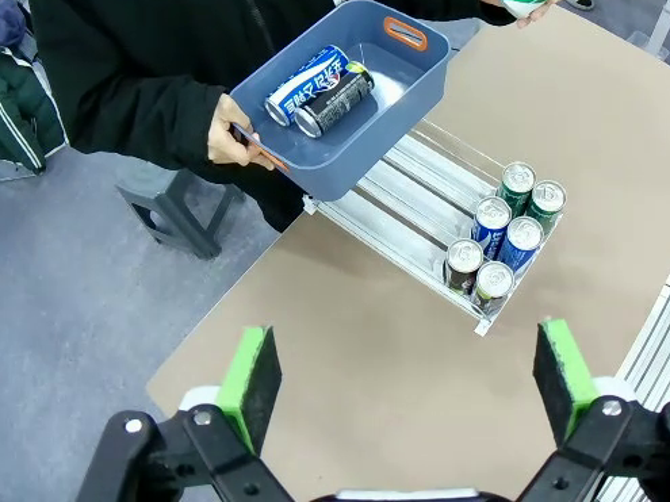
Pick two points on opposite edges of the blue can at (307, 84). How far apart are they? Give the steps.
Physical span ~ 13.3 cm
Edge pixels: (272, 116), (342, 54)
Apparent span = sqrt((342 - 272)**2 + (116 - 54)**2) = 94 px
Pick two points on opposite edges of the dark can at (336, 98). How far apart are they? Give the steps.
Physical span ~ 11.9 cm
Edge pixels: (302, 130), (366, 72)
Apparent span = sqrt((366 - 302)**2 + (130 - 72)**2) = 86 px
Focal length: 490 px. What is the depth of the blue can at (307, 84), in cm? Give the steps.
Depth = focal length * physical span / apparent span = 490 * 13.3 / 94 = 69.3 cm
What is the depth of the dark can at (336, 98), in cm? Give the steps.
Depth = focal length * physical span / apparent span = 490 * 11.9 / 86 = 67.8 cm
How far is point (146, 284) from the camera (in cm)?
170.3
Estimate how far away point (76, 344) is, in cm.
156.3
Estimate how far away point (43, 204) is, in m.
1.89
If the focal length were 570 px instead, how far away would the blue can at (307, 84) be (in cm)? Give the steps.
Depth = focal length * physical span / apparent span = 570 * 13.3 / 94 = 80.6 cm
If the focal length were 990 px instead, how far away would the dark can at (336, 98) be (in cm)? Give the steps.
Depth = focal length * physical span / apparent span = 990 * 11.9 / 86 = 137.0 cm
